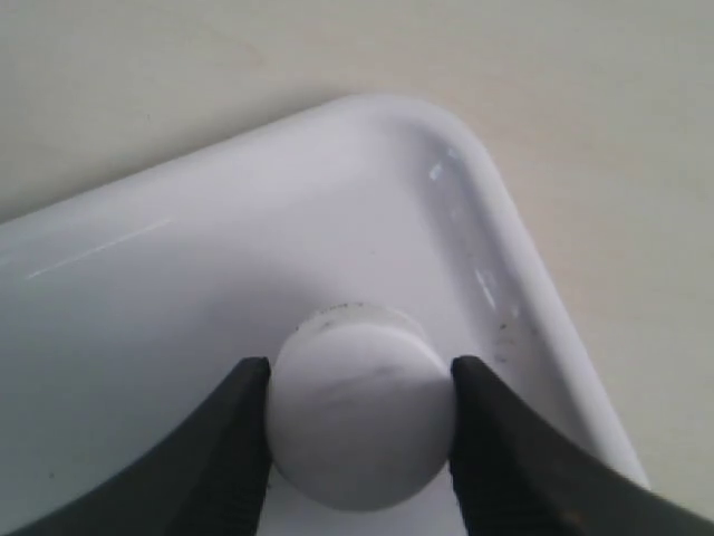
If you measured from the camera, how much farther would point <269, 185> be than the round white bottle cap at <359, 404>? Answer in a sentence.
It's 6 centimetres farther away.
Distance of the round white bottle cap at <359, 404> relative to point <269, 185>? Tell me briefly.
Roughly 8 centimetres in a straight line.
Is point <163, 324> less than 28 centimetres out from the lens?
yes
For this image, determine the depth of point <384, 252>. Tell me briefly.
Depth: 14 centimetres.
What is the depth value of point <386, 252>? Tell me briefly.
Looks like 14 centimetres.
